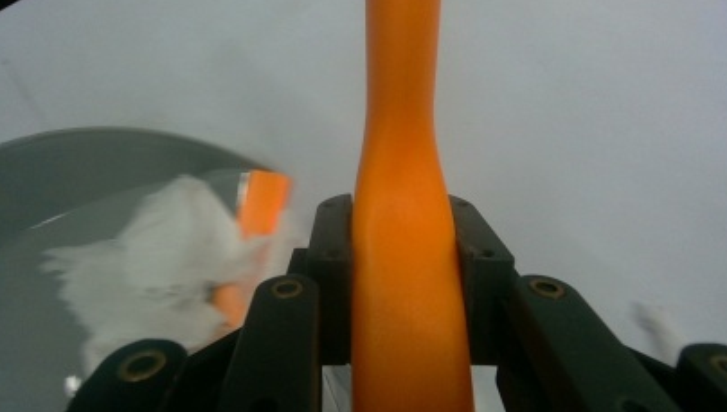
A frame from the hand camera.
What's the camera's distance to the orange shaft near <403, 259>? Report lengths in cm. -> It's about 7.9 cm away.
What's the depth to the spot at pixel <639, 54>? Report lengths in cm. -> About 18.7 cm from the camera.
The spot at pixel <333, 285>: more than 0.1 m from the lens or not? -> no
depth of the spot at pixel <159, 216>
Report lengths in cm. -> Somewhere near 17.1 cm.
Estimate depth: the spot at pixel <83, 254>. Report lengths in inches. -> The spot at pixel <83, 254> sits about 6.6 in away.
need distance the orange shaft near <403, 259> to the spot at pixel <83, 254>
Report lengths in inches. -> Just about 6.2 in.
